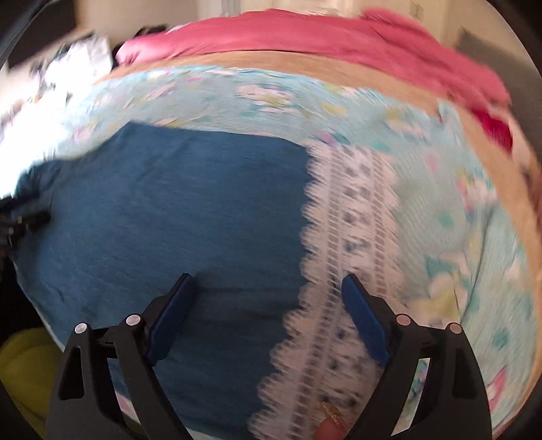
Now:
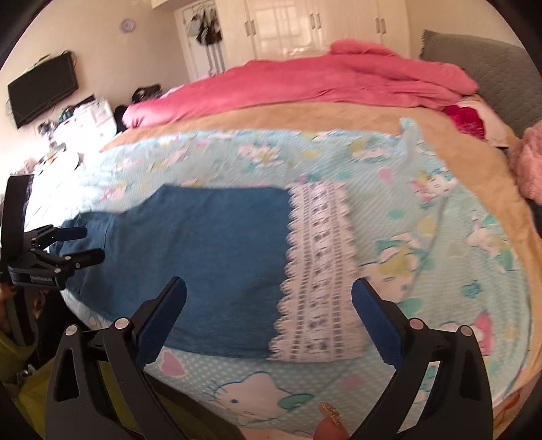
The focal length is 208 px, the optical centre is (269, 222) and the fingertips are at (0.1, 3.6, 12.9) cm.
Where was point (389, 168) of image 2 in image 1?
[433, 154]
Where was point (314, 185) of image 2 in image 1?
[347, 148]
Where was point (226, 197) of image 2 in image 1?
[212, 146]
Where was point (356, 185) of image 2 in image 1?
[398, 164]
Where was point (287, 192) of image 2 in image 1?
[305, 150]
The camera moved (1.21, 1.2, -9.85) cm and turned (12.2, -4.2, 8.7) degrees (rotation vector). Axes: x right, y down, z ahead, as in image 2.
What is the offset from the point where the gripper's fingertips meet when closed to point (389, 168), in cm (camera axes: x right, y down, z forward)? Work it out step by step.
Match in image 1: (433, 154)
Lens distortion: too large to triangulate
Estimated depth ≈ 27.4 cm
Right of the camera ≈ 18.5 cm
Down from the camera ≈ -8.4 cm
Offset = (right, down, depth) - fingertips = (18.5, -8.4, 27.4) - (0.1, 3.6, 12.9) = (18.4, -12.0, 14.5) cm
Between the fingers? no
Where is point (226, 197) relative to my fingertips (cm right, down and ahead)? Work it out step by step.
Match in image 1: (212, 146)
Lens distortion: small
With the camera's turn undone = (212, 146) rotated by (-12.2, 4.2, -8.7) degrees = (224, 202)
Parallax in y = 202 - 197 = 5 px, too small to triangulate
Estimated depth ≈ 28.6 cm
Right of the camera = (x - centre x) * depth / focal length = (226 - 269) * 28.6 / 208 = -5.9 cm
Down from the camera = (y - centre y) * depth / focal length = (197 - 222) * 28.6 / 208 = -3.4 cm
Offset = (right, down, depth) - fingertips = (-5.9, -3.4, 28.6) - (0.1, 3.6, 12.9) = (-6.0, -7.0, 15.7) cm
Between the fingers? no
